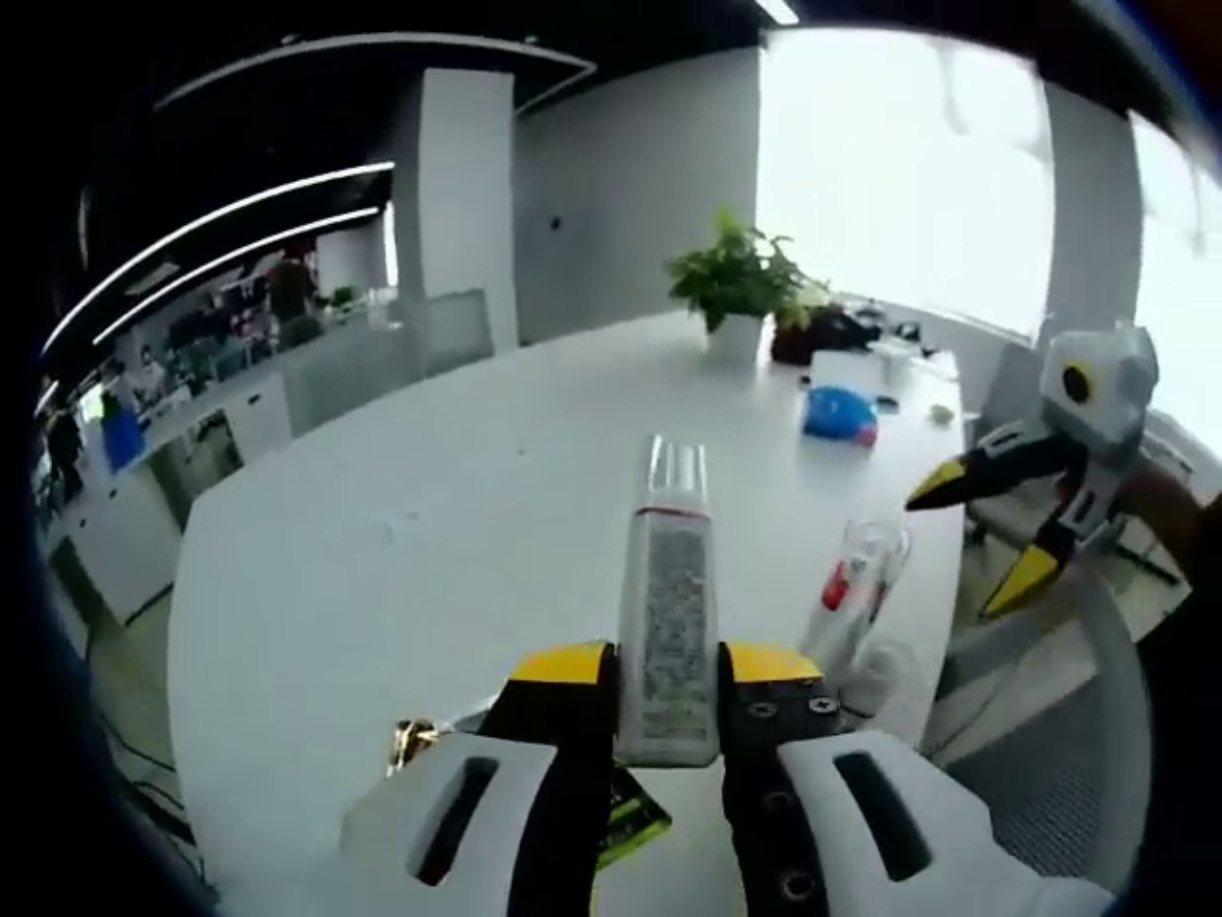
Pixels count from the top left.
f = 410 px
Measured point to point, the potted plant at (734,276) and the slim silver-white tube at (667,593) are 0.90 m apart.
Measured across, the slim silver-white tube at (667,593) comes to 0.03 m.
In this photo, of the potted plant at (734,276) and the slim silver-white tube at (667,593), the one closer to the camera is the slim silver-white tube.
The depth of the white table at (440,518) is 0.46 m.
